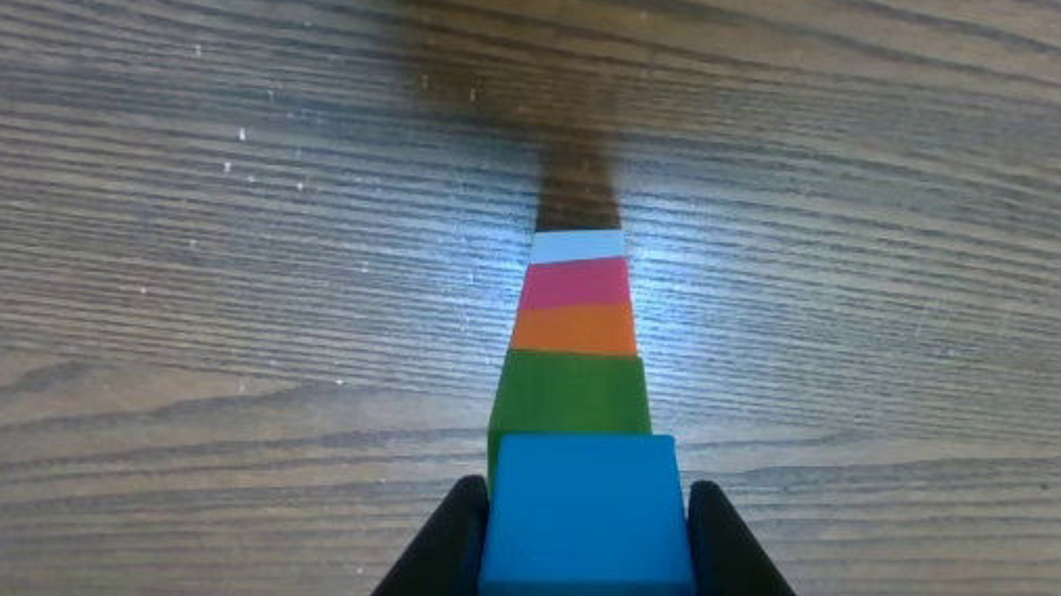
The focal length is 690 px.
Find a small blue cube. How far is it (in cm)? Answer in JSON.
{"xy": [589, 565], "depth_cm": 7.8}
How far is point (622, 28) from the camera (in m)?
0.18
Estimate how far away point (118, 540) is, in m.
0.25
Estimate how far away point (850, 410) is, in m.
0.23
